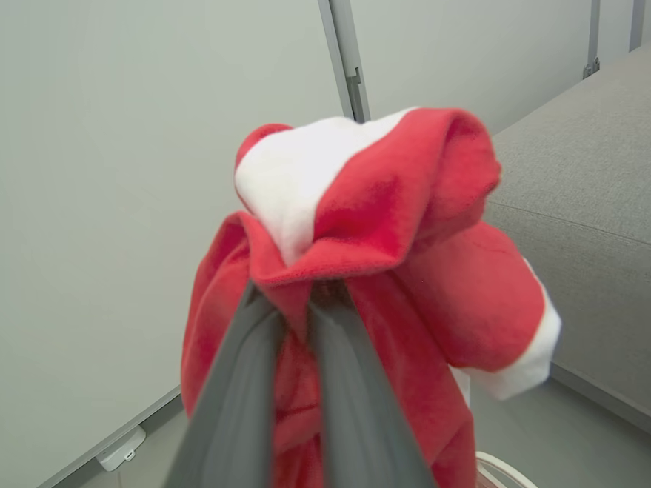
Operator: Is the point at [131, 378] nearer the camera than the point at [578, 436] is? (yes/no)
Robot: no
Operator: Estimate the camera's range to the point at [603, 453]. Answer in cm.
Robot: 52.9
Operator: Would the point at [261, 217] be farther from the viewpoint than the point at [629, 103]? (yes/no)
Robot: no
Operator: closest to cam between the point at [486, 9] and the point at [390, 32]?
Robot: point at [390, 32]
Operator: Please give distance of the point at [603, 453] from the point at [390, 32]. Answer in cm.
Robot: 84.1
